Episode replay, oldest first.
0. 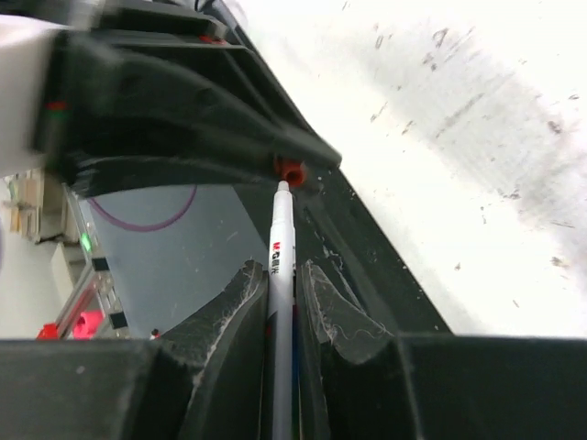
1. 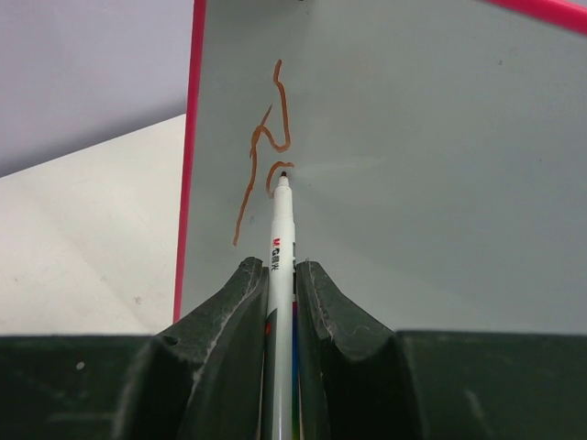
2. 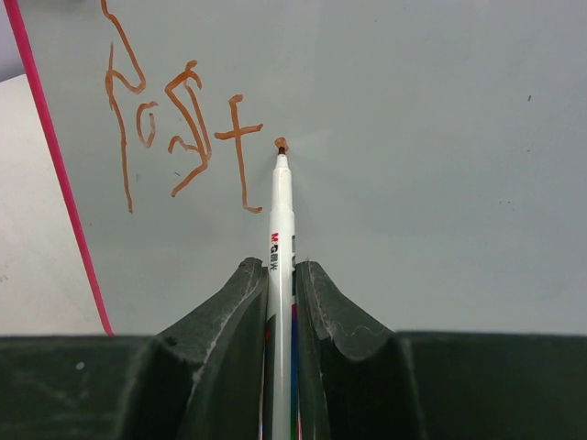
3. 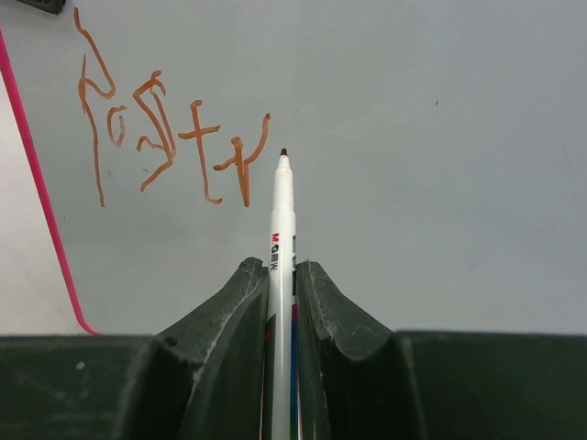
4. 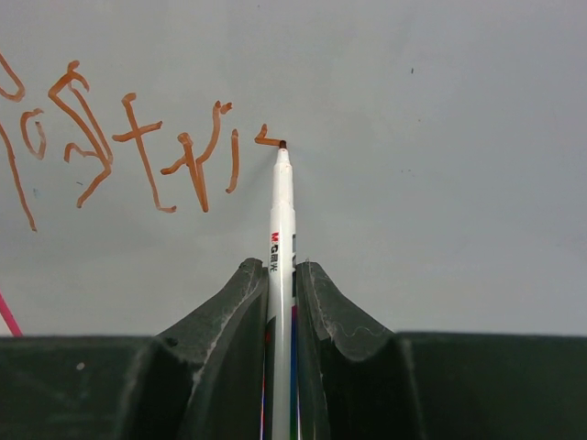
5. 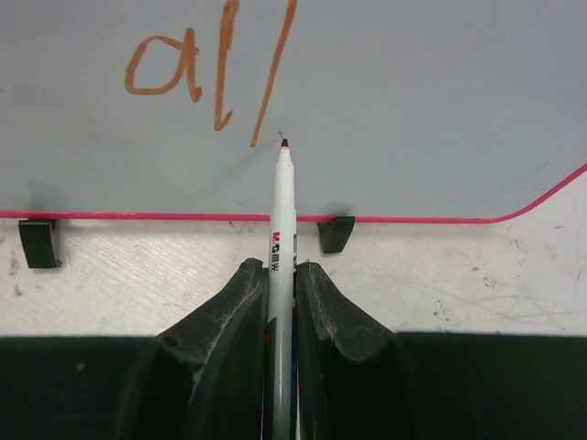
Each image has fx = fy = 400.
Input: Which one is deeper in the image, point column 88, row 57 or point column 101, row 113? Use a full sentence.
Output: Comparing point column 88, row 57 and point column 101, row 113, the more distant object is point column 101, row 113.
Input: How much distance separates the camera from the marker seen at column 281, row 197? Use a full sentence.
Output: The estimated depth of the marker seen at column 281, row 197 from the camera is 0.150 m.
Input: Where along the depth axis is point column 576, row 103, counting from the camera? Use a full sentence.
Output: Point column 576, row 103 appears at a camera distance of 0.173 m.
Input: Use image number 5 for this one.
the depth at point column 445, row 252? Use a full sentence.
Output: Point column 445, row 252 sits 0.281 m from the camera.
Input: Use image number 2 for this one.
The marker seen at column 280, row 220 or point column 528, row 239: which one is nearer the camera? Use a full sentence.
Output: Of the marker seen at column 280, row 220 and point column 528, row 239, nearest the camera position is the marker seen at column 280, row 220.
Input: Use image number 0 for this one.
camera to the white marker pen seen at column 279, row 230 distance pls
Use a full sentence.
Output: Measured from the camera, the white marker pen seen at column 279, row 230 is 0.144 m away.
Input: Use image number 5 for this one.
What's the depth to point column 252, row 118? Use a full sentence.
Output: From the lens, point column 252, row 118 is about 0.158 m away.
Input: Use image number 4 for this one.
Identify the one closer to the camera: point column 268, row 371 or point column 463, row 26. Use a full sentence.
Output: Between point column 268, row 371 and point column 463, row 26, the lens is nearest to point column 268, row 371.
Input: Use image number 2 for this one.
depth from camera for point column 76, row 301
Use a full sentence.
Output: Seen from the camera, point column 76, row 301 lies at a depth of 0.342 m.
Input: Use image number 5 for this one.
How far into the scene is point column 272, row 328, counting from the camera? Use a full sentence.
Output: The z-distance from the camera to point column 272, row 328 is 0.117 m.
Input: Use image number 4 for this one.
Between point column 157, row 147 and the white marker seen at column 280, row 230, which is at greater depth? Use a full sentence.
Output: Seen from the camera, of point column 157, row 147 and the white marker seen at column 280, row 230 the further one is point column 157, row 147.
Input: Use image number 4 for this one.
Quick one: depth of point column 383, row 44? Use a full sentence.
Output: The distance between the camera and point column 383, row 44 comes out to 0.141 m.
